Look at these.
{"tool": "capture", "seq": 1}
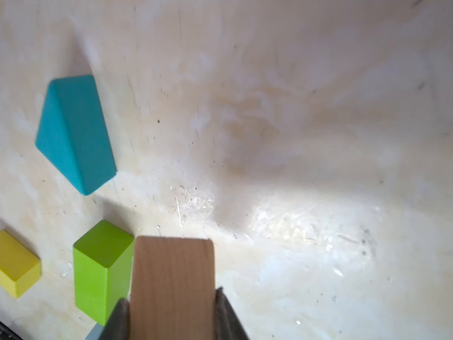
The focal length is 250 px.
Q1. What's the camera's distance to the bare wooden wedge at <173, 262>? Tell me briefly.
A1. It's about 87 millimeters away.

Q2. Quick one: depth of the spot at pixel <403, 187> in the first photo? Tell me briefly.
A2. I'd say 110 millimeters.

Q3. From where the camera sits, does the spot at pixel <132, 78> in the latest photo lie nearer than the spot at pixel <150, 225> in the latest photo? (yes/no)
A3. yes

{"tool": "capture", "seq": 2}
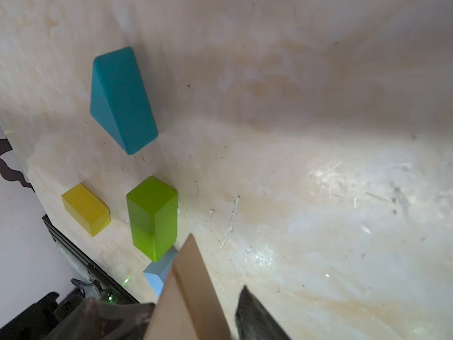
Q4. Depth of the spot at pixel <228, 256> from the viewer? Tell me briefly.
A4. Roughly 200 millimeters.

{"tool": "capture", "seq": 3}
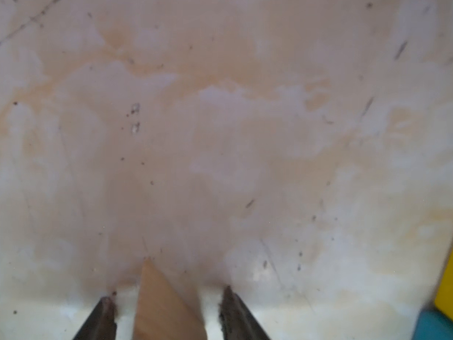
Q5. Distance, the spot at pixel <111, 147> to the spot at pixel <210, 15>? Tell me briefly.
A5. roughly 49 millimeters

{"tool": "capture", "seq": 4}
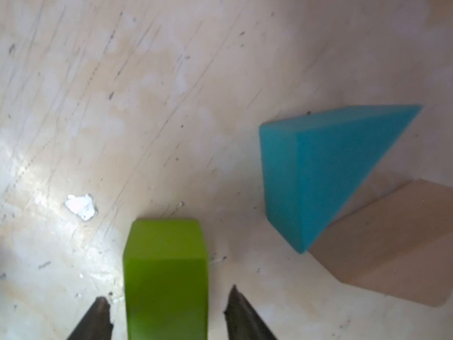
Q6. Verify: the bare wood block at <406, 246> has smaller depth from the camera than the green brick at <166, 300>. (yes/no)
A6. no

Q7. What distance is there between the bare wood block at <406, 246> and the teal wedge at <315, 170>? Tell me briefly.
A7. It's about 47 millimeters.

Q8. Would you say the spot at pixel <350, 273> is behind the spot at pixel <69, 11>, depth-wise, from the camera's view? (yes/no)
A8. yes

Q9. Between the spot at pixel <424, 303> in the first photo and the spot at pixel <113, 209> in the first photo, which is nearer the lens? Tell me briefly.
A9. The spot at pixel <424, 303> in the first photo is in front.

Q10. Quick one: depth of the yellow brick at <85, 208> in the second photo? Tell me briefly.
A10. I'd say 274 millimeters.

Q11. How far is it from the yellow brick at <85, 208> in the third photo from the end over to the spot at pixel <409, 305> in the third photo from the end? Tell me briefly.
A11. approx 289 millimeters

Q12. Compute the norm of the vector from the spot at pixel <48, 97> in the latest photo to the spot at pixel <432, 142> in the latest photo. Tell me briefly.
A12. Just about 170 millimeters.

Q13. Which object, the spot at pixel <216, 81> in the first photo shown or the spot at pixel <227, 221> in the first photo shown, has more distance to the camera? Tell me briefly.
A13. My answer is the spot at pixel <227, 221> in the first photo shown.

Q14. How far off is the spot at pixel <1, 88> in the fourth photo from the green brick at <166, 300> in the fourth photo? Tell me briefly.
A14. I'd say 101 millimeters.

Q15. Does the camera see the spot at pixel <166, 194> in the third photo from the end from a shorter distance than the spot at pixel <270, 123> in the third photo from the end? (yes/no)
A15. no

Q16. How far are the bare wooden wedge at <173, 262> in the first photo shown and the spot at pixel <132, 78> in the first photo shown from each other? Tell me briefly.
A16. Estimated: 87 millimeters.

